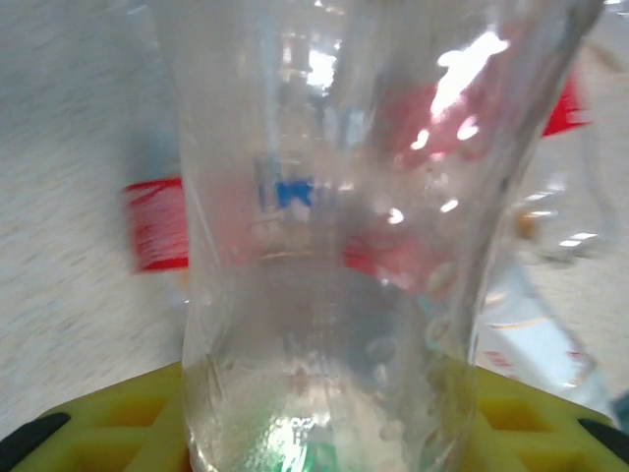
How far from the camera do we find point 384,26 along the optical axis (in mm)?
298

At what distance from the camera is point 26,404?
0.718 feet

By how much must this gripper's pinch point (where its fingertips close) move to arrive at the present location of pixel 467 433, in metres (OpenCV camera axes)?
(0.022, -0.004, -0.035)

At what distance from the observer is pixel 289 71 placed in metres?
0.275

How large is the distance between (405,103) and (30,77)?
0.819ft

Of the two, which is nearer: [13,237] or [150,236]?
[150,236]

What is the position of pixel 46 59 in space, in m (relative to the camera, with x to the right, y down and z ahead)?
(-0.157, -0.103, 0.222)

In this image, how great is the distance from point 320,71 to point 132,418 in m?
0.269

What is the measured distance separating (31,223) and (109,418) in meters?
0.207

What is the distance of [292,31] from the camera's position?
275mm

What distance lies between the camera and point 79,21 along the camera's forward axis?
22.7 cm

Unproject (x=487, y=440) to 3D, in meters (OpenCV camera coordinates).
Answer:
(0.026, 0.030, 0.056)

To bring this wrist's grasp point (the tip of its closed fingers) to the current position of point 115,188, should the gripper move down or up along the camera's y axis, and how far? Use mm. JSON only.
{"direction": "up", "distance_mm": 63}

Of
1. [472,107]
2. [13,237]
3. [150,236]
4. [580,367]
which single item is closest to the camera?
[150,236]

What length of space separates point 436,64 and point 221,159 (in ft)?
0.638

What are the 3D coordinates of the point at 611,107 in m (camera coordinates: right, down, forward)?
(0.308, -0.132, 0.391)

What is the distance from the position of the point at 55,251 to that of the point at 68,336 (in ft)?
0.169

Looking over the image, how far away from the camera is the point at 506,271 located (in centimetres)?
25.8

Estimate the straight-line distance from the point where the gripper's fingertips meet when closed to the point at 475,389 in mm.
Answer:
37

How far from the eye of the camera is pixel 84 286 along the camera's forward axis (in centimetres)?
22.9

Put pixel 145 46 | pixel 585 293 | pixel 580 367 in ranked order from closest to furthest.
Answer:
1. pixel 145 46
2. pixel 580 367
3. pixel 585 293

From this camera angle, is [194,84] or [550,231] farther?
[550,231]

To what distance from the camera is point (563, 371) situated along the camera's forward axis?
0.276 meters

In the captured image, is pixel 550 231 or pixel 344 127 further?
pixel 550 231

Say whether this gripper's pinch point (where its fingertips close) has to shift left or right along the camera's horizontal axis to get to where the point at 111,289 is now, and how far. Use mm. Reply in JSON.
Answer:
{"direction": "left", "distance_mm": 126}

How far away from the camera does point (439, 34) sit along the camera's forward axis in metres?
0.314

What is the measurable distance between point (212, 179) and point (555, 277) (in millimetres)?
328
